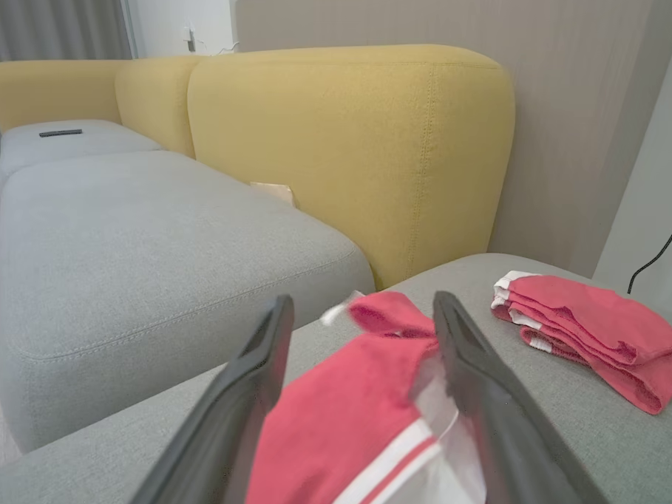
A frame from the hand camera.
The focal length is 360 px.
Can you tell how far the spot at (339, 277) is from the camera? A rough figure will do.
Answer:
0.65 m
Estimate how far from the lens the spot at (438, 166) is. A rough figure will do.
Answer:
0.63 m
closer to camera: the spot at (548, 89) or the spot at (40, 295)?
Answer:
the spot at (40, 295)
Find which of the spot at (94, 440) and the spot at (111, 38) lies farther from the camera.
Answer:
the spot at (111, 38)
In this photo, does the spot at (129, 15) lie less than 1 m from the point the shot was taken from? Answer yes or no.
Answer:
no
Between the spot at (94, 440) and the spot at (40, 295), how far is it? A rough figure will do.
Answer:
0.31 m
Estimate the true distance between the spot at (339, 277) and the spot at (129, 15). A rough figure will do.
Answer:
3.11 m
